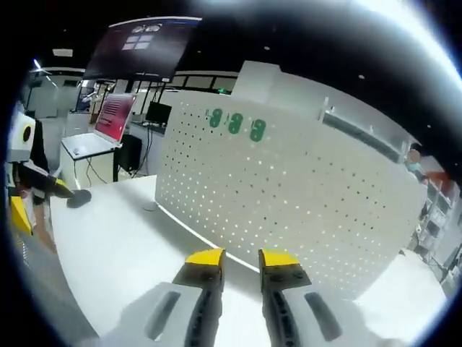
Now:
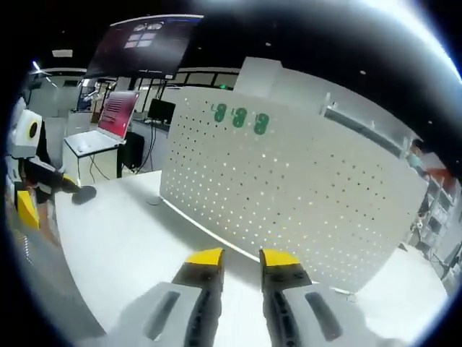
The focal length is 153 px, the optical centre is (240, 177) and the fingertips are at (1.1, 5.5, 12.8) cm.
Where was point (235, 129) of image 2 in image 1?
[231, 135]
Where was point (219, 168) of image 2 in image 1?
[214, 175]
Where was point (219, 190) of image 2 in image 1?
[213, 197]
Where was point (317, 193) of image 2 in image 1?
[315, 202]
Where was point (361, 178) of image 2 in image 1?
[360, 186]
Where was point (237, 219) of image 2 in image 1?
[233, 227]
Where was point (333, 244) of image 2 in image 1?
[330, 253]
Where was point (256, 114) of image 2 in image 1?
[252, 120]
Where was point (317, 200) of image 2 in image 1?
[315, 209]
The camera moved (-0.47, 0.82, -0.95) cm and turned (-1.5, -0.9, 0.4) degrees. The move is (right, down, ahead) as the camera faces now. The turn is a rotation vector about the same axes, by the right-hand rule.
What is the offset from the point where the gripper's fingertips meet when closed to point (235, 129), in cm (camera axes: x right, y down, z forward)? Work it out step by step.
Same point in image 1: (231, 135)
Lens distortion: small
With the camera's turn undone = (231, 135) rotated by (1.5, 0.9, -0.4) degrees = (233, 131)
Parallax in x = 233 - 235 = -2 px, too small to triangulate
Estimated depth ≈ 32.2 cm
Right of the camera ≈ -1.0 cm
Down from the camera ≈ -10.6 cm
From the fingertips = (right, down, depth) - fingertips = (-1.0, -10.6, 32.2) - (1.1, 5.5, 12.8) = (-2.1, -16.1, 19.4) cm
Between the fingers? no
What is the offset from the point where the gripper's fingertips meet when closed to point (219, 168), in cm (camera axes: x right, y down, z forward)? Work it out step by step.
Same point in image 1: (214, 175)
Lens distortion: small
With the camera's turn undone = (214, 175) rotated by (1.5, 0.9, -0.4) degrees = (216, 171)
Parallax in x = 216 - 219 = -3 px, too small to triangulate
Estimated depth ≈ 35.6 cm
Right of the camera = (x - centre x) × depth / focal length = (219 - 240) × 35.6 / 153 = -4.9 cm
Down from the camera = (y - centre y) × depth / focal length = (168 - 177) × 35.6 / 153 = -2.1 cm
From the fingertips = (right, down, depth) - fingertips = (-4.9, -2.1, 35.6) - (1.1, 5.5, 12.8) = (-6.0, -7.6, 22.8) cm
Between the fingers? no
